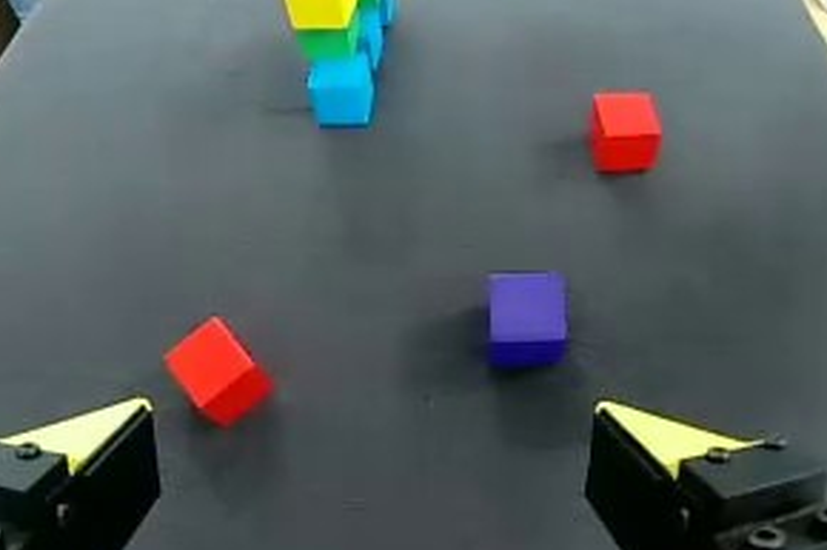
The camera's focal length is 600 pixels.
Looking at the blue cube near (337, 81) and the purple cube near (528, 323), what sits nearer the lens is the purple cube.
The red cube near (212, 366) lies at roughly 23.7 cm from the camera.
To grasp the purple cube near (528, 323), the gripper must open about 3.0 cm.
